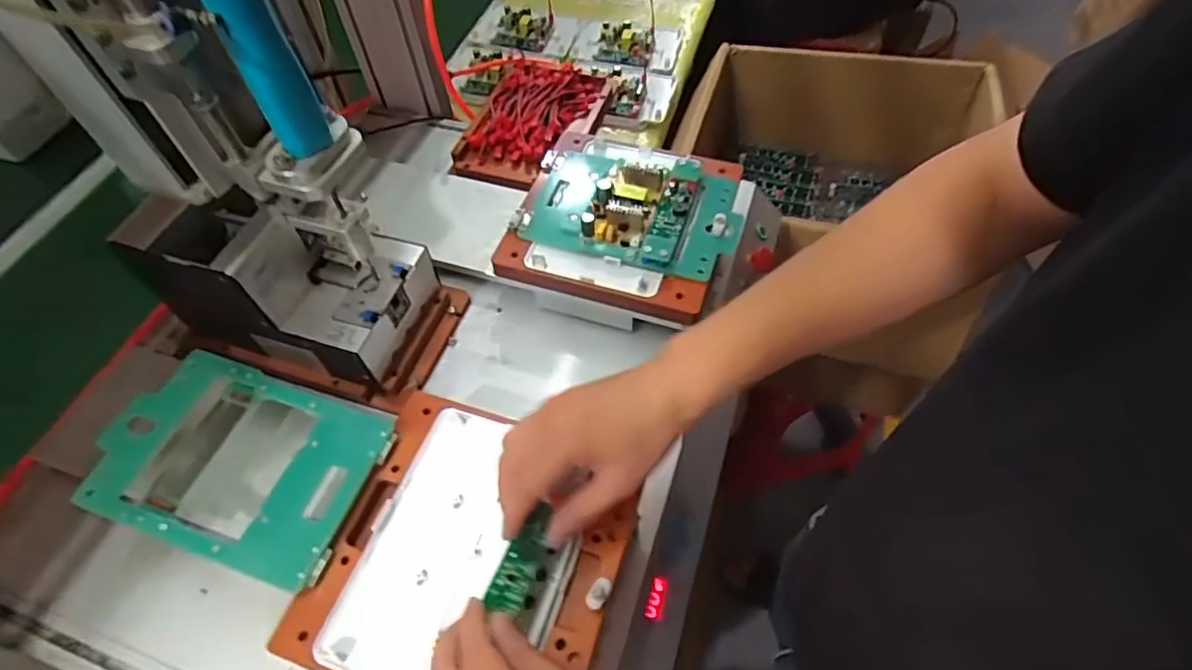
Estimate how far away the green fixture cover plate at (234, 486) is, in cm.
44.1
